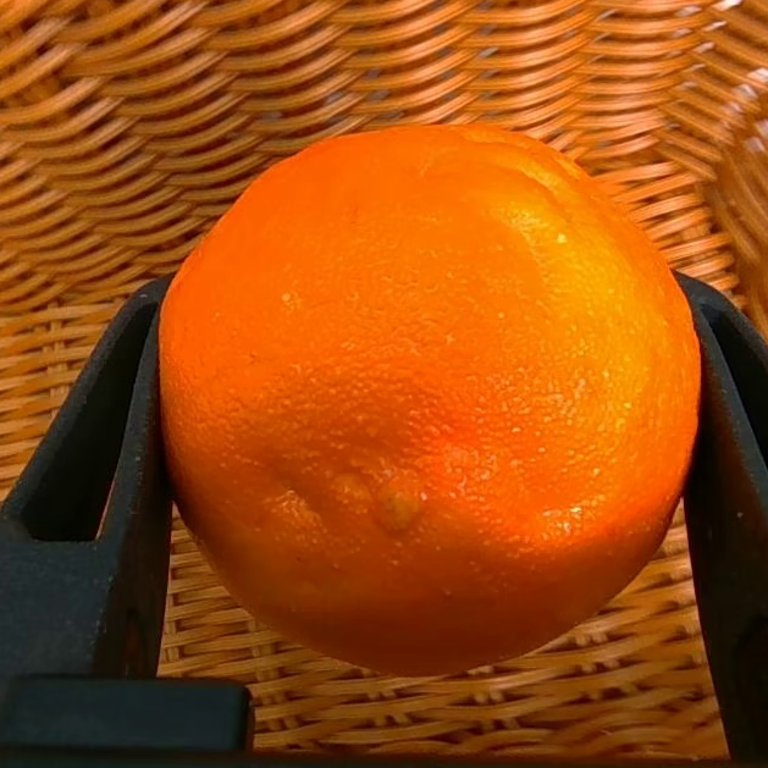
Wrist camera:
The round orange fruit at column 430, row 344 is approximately 66 mm in width.
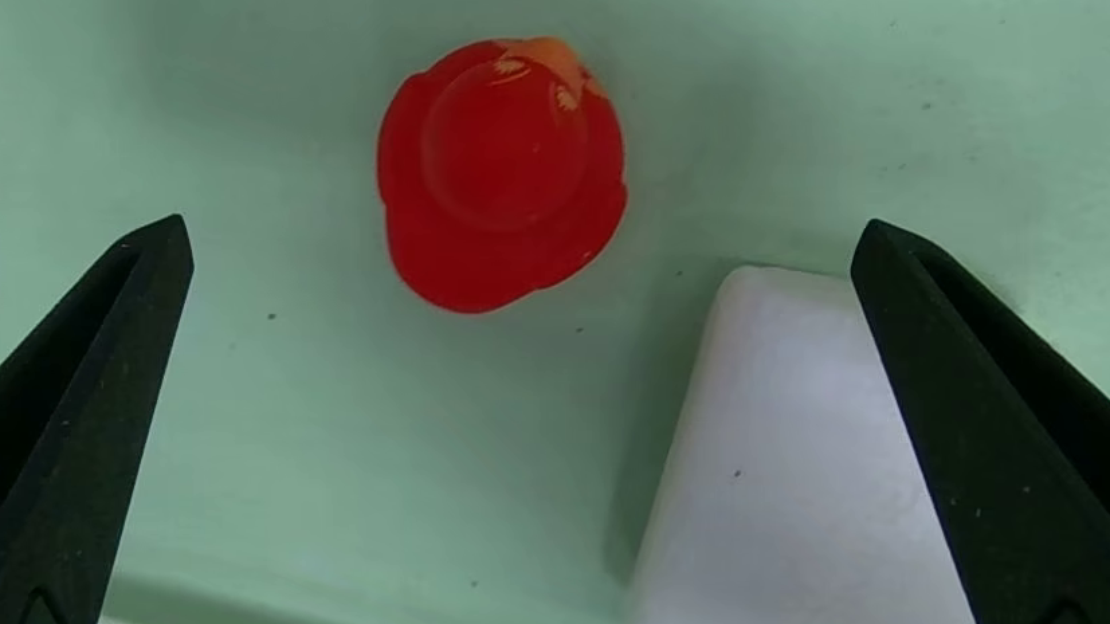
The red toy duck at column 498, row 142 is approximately 45 mm in width.
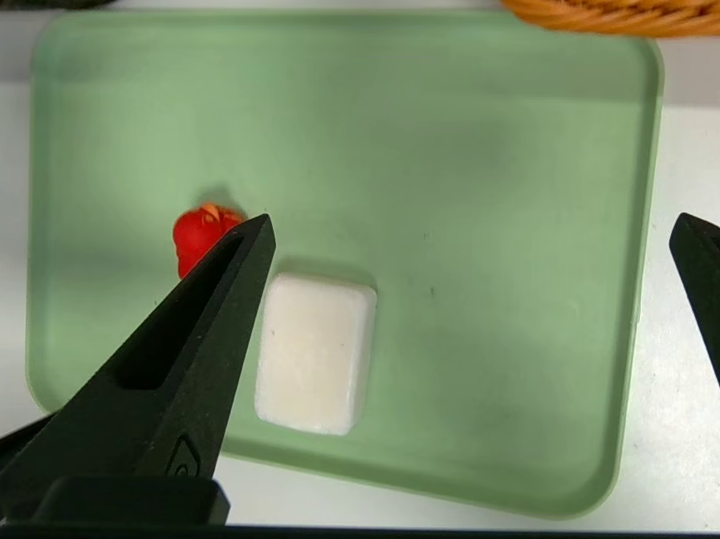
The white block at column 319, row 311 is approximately 60 mm in width.
